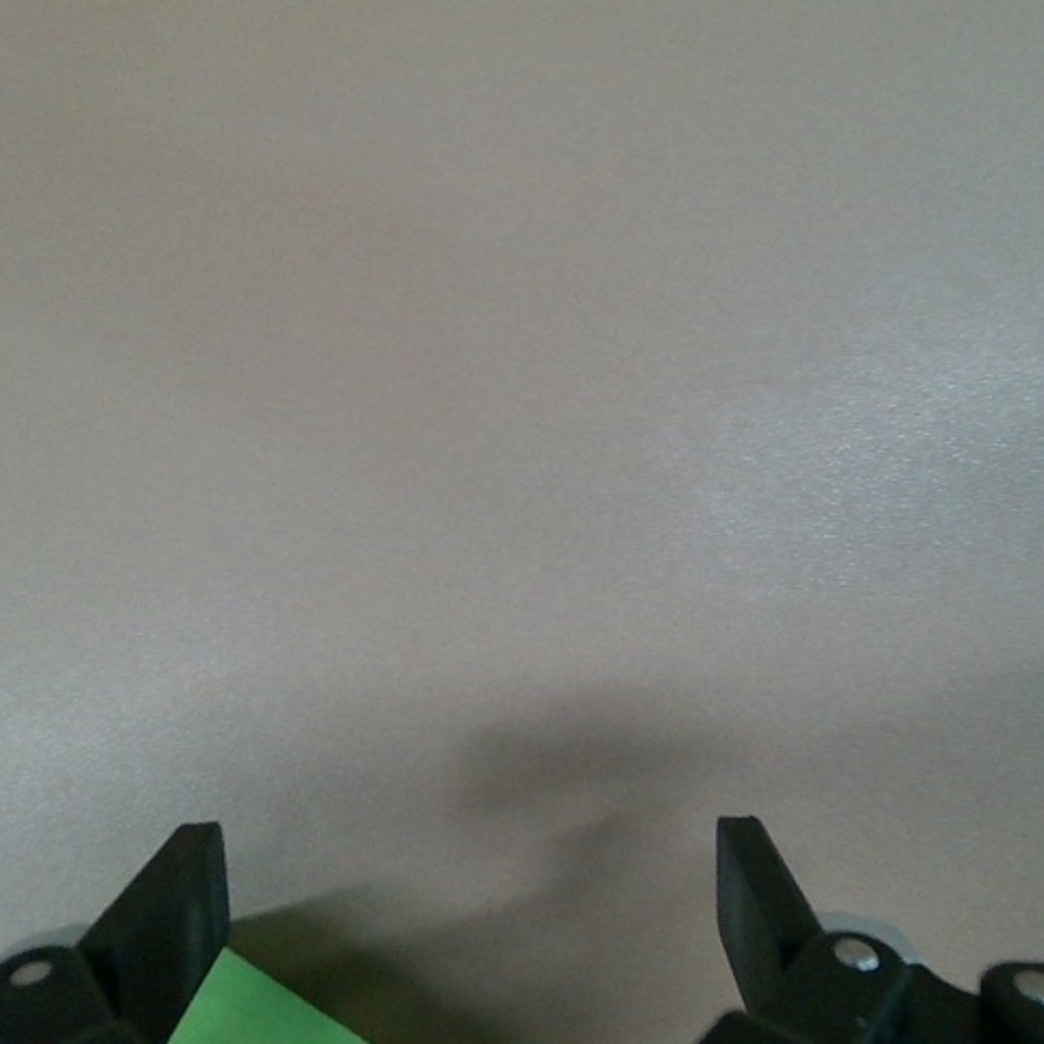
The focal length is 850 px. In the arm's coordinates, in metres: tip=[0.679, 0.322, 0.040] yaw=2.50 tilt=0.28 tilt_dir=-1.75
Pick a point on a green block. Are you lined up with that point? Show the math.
Green block: at (253, 1010)
Going straight down, the gripper lands at: (506, 791)
Error right in the image ≈ -0.062 m
Error up in the image ≈ -0.052 m
Image right, in the arm's axes = (cos(yaw), sin(yaw)) = (cos(2.50), sin(2.50)) = (-0.801, 0.598)
Image up, in the arm's axes = (-sin(yaw), cos(yaw)) = (-0.598, -0.801)
Move = error right · image right + error up · image up = -0.062 · (-0.801, 0.598) + (-0.052) · (-0.598, -0.801) = (0.081, 0.005) m
Goal = tip + move = (0.679, 0.322) + (0.081, 0.005) = (0.760, 0.327) m
Distance to move = √(0.081² + 0.005²) = 0.081 m
Lined up (within 0.02 m)? 0.081 ≥ 0.02, so no
